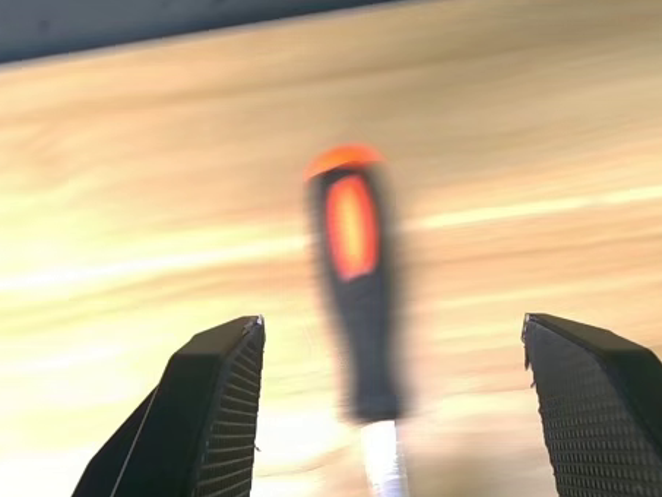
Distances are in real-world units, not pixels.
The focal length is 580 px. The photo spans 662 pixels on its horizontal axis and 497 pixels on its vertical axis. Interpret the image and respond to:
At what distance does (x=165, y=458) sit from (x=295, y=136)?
156mm

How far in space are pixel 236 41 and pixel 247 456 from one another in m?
0.185

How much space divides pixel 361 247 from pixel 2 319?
0.126 metres

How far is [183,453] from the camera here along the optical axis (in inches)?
2.58

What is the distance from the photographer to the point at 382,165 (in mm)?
198

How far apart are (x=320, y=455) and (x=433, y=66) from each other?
5.53 inches

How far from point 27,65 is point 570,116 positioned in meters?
0.212

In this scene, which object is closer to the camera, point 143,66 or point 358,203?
point 358,203

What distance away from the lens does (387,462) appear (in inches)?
6.32

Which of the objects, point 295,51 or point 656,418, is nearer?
point 656,418

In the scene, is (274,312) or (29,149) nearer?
(274,312)

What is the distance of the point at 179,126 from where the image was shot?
0.715 feet

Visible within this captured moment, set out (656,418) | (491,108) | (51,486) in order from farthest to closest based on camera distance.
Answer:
(491,108) > (51,486) > (656,418)

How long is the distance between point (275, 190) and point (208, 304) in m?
0.045

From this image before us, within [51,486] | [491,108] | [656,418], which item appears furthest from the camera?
[491,108]

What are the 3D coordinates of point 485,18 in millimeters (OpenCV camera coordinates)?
(58, -86, 217)

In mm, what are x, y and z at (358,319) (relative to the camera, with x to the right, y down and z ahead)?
(9, 22, 177)

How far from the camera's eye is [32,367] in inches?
7.46

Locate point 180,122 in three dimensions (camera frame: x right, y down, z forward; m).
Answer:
(-0.056, -0.047, 0.218)

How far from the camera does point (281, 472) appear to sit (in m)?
0.163

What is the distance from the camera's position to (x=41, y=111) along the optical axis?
0.757 feet

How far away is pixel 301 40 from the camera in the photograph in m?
0.224

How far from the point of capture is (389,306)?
177mm
